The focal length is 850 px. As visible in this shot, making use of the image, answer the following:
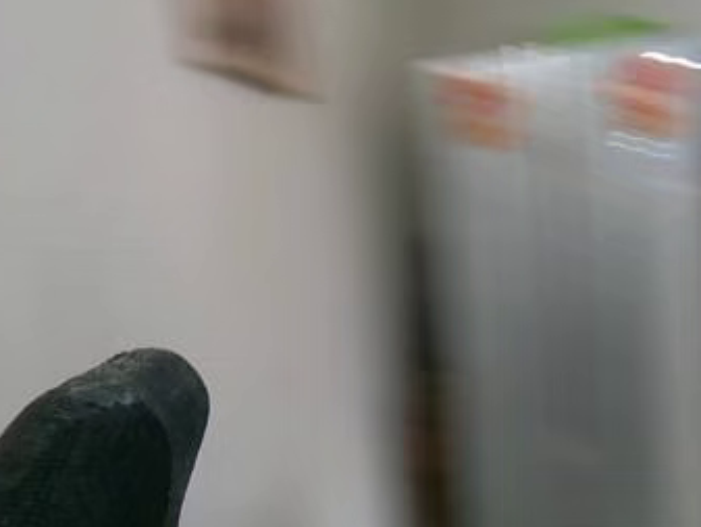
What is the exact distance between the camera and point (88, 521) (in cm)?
7.1

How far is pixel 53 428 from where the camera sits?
0.076 meters

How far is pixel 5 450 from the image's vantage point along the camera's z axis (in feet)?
0.245

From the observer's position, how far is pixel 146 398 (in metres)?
0.084

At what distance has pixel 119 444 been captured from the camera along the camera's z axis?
0.078 metres

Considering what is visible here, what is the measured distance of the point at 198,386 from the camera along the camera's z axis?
0.100 m

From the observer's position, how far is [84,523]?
0.231 ft

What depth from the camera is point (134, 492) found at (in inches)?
3.04

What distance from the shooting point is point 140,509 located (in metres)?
0.078
